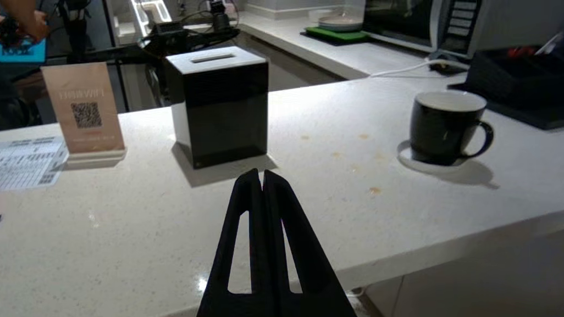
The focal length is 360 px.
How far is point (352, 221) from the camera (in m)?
0.465
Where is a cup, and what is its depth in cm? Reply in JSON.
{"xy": [448, 110], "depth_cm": 49.8}
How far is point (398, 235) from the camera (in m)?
0.437
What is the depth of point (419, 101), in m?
0.527
